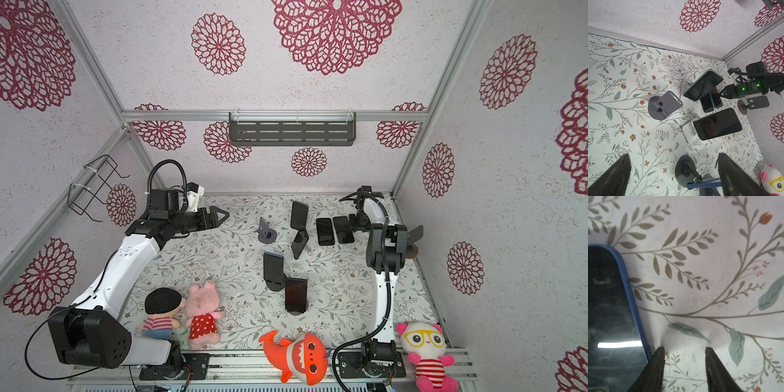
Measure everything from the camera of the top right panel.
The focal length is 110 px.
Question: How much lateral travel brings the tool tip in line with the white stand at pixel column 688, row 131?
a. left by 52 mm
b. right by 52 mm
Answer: b.

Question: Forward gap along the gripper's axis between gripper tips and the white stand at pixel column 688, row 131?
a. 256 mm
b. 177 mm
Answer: a.

